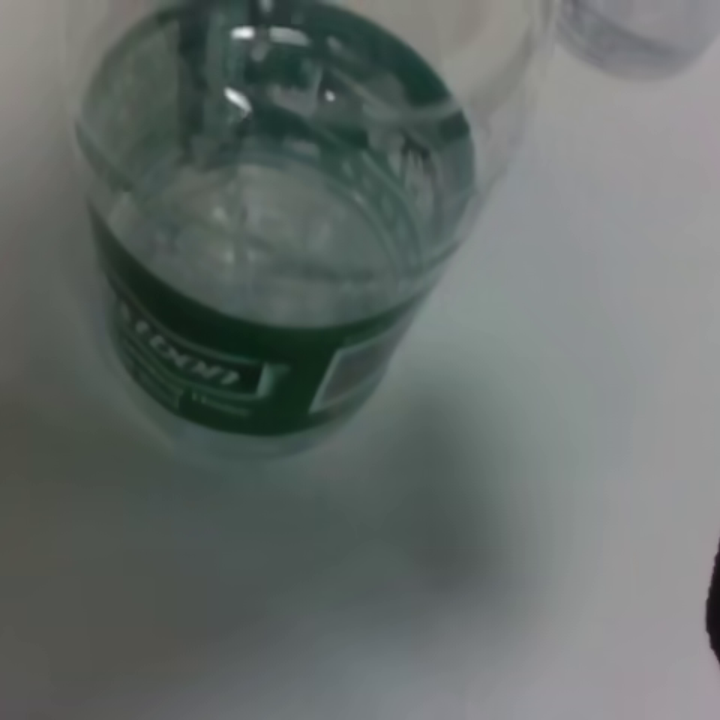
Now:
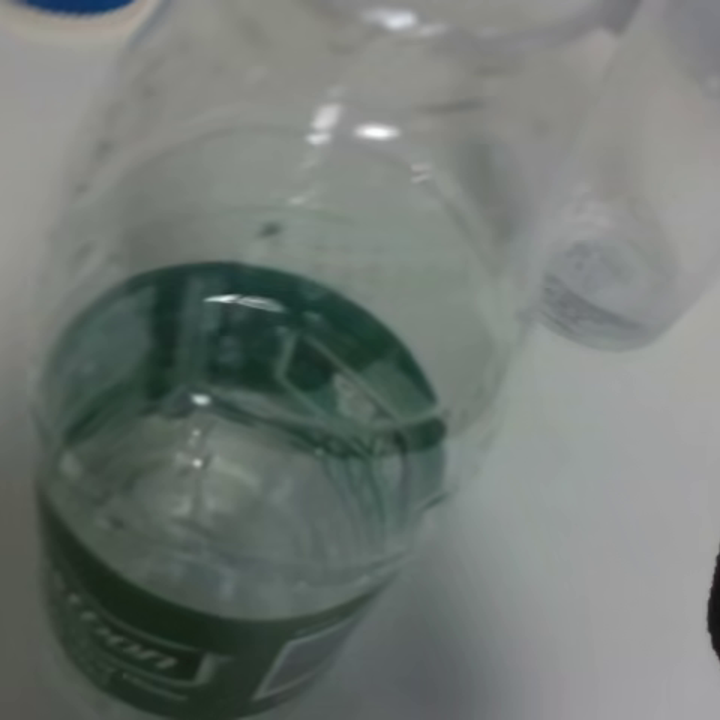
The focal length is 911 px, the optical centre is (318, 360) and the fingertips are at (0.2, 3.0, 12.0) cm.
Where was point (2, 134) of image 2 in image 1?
out of view
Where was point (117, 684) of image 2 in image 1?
[187, 406]
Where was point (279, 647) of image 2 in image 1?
[331, 355]
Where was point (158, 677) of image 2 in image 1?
[223, 393]
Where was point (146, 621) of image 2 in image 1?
[208, 337]
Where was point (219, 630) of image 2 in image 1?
[274, 340]
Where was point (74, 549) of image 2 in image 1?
[136, 276]
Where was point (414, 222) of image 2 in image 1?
out of view
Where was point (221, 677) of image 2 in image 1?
[280, 388]
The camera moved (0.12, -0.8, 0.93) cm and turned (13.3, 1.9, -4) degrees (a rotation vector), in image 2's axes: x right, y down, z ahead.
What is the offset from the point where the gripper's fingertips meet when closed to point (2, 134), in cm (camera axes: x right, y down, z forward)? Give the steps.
Same point in image 1: out of view, so can't triangulate
Depth ≈ 25.1 cm
Right of the camera = (x − centre x) × depth ÷ focal length = (2 − 318) × 25.1 ÷ 911 = -8.7 cm
Down from the camera = (y − centre y) × depth ÷ focal length = (134 − 360) × 25.1 ÷ 911 = -6.2 cm
Offset = (right, down, depth) − fingertips = (-8.7, -6.2, 25.1) − (0.2, 3.0, 12.0) = (-8.9, -9.2, 13.1) cm
Would the fingertips close on that exact spot? no
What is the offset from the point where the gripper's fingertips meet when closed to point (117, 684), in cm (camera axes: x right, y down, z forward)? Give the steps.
Same point in image 1: (187, 406)
Lens distortion: small
Without the rotation = (187, 406) rotated by (-13.3, -1.9, 4) degrees = (140, 614)
Disparity in y = 614 − 684 = -70 px
Pixels from centre = 614 − 360 = 254 px
Depth = (focal length × move down − pixels from centre × move ahead) ÷ disparity = (911 × (-0.8) − 254 × 0.93) ÷ (-70) = (-728.8 − 236.22) ÷ (-70) = -965.02 ÷ (-70) = 13.8 cm
Right of the camera = (x − centre x) × depth ÷ focal length = (117 − 318) × 13.8 ÷ 911 = -3.0 cm
Down from the camera = (y − centre y) × depth ÷ focal length = (684 − 360) × 13.8 ÷ 911 = 4.9 cm
Offset = (right, down, depth) − fingertips = (-3.0, 4.9, 13.8) − (0.2, 3.0, 12.0) = (-3.2, 1.9, 1.8) cm
Would the fingertips close on that exact spot? no
